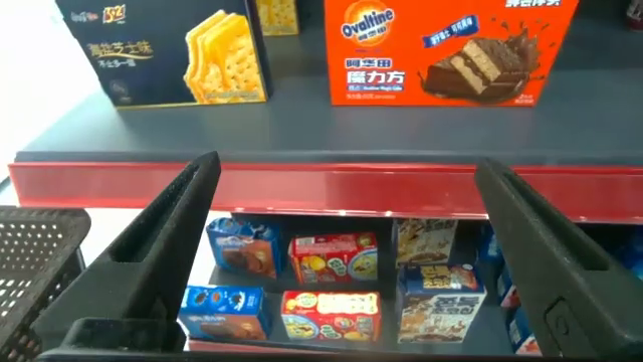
Operator: What's the additional depth of point (154, 71) compared with point (495, 145)? A rough figure will do. Don't use digits.
Robot: Six centimetres.
Operator: What's the additional depth of point (575, 140) compared with point (576, 261)? A rough figure will do. Don't use digits.
Robot: Fifteen centimetres.
Operator: What's the additional depth of point (100, 202) compared with point (454, 197)? A rough figure will do. Don't use digits.
Robot: Five centimetres.
Operator: What's the additional depth of the shelf at (342, 191) compared with point (585, 276)? A rough figure will do. Don't use digits.
Robot: Sixteen centimetres.
Operator: Taking depth into account, what's the distance between point (575, 140) and point (585, 276)? A rough figure will do. Don't use digits.
Robot: Twenty centimetres.
